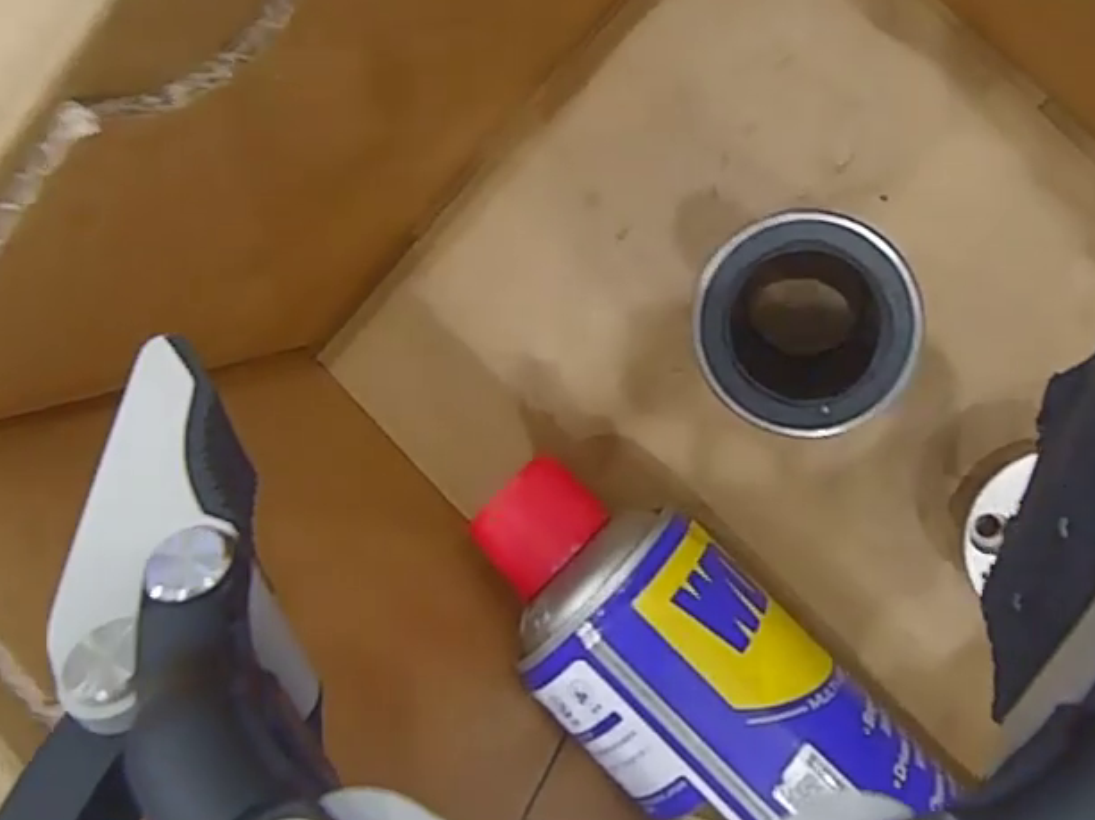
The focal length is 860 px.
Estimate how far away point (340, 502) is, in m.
0.254
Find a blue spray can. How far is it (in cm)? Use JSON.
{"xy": [676, 661], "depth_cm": 21.1}
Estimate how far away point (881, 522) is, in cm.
25.8
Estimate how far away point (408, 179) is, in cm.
24.1
